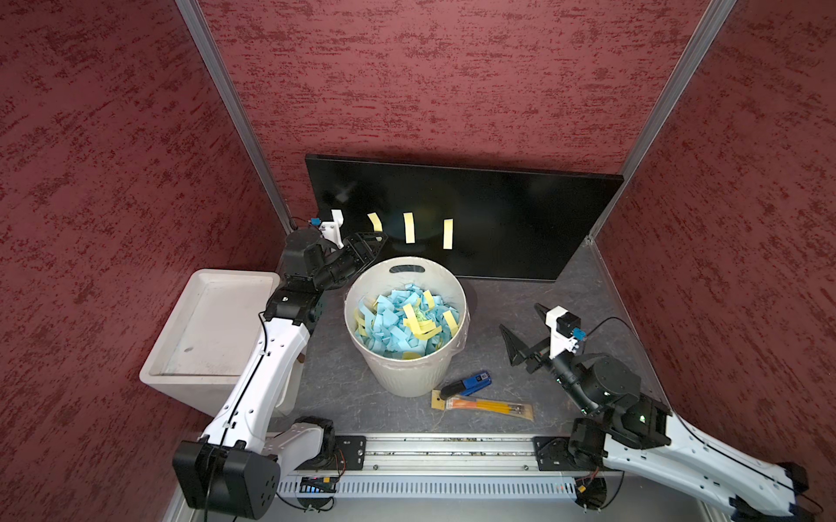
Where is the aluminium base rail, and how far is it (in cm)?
(486, 453), 76.6 cm
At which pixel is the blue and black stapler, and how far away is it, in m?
(469, 386), 0.866 m
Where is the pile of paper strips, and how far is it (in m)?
(409, 322), 0.715 m
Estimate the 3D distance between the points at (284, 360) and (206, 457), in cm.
14.5
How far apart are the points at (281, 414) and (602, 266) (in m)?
1.17
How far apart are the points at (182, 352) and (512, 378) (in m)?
0.79
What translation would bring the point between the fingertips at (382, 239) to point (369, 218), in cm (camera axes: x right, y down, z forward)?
-2.6, -4.7, -0.8
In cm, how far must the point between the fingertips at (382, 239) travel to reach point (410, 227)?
7.0
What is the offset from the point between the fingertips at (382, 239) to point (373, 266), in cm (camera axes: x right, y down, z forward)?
-2.5, 6.2, 3.0
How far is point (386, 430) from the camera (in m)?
0.79
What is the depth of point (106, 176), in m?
0.55
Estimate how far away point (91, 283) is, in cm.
52.5
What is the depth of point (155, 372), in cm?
61.6
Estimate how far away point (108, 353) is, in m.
0.55
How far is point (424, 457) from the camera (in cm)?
76.2
